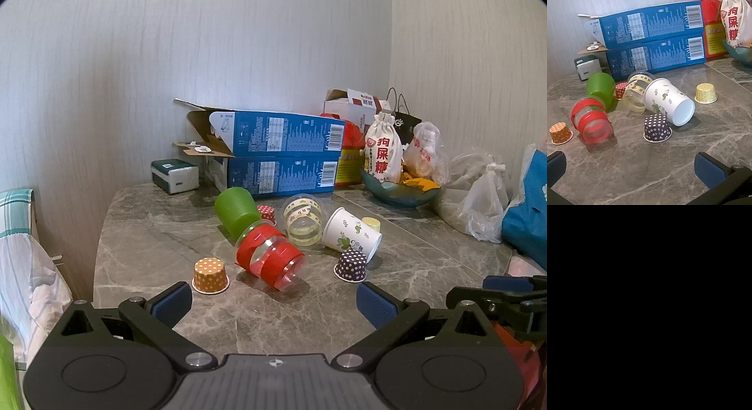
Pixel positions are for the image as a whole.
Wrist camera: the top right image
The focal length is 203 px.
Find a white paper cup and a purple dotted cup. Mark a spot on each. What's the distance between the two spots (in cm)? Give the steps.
White paper cup: at (668, 101), depth ≈ 33.8 cm
Purple dotted cup: at (657, 128), depth ≈ 32.2 cm
Gap across the image ≈ 5.0 cm
Depth gap = 33.8 - 32.2 = 1.6 cm
Total distance = √(gap across the image² + depth gap²) = √(5.0² + 1.6²) = 5.2 cm
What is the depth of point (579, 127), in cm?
34.2
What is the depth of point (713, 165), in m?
0.101
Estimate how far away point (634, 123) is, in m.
0.395
